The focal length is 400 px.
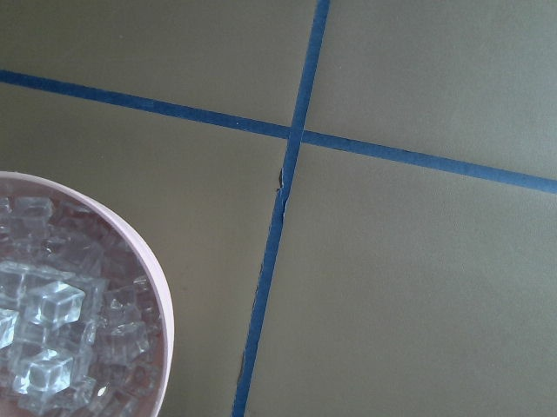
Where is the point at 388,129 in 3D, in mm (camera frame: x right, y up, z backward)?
(86, 61, -316)

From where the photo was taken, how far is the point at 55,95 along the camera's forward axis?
1.051 feet

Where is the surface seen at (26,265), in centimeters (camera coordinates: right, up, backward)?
(-17.2, -4.0, -27.3)

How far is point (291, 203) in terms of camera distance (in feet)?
1.05

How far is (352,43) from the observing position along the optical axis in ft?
1.03

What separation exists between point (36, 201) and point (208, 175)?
120mm

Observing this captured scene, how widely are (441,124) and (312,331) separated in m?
0.19

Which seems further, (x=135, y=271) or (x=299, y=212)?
(x=299, y=212)

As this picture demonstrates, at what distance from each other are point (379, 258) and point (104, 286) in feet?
0.67

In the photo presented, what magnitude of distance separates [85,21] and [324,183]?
0.751 feet

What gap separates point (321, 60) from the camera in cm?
31.5

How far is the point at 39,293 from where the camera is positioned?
27.0cm

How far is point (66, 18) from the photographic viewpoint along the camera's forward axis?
318 mm

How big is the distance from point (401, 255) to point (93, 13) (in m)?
0.31

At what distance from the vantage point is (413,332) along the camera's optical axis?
12.64 inches

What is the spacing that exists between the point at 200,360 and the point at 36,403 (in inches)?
4.60

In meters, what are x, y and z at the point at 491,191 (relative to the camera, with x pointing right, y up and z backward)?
(0.166, 0.012, -0.316)

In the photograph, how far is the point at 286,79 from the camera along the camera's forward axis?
12.45 inches

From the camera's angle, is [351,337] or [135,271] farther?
[351,337]

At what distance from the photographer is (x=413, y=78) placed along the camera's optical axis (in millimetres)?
314
